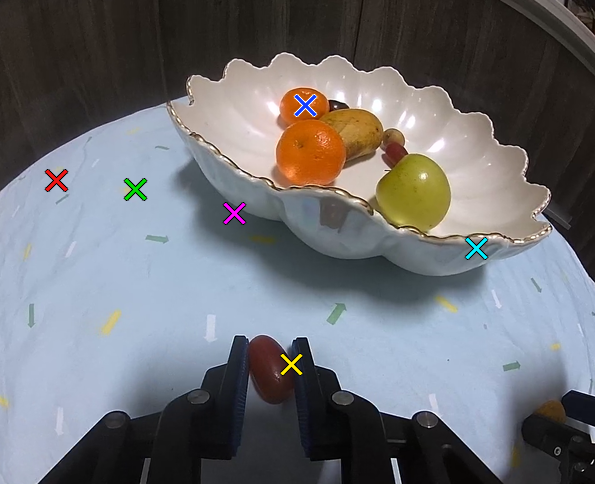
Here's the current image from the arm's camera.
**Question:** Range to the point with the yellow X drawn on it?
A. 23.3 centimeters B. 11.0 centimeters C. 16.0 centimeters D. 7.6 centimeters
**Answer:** B

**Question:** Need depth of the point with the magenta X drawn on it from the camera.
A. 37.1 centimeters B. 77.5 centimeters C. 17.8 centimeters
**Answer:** C

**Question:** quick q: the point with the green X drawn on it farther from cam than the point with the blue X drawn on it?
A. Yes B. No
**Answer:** B

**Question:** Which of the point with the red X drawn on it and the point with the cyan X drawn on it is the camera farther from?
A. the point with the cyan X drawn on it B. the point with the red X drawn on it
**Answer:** B

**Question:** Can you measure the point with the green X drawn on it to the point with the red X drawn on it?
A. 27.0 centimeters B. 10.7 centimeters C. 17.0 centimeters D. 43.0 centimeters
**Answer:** B

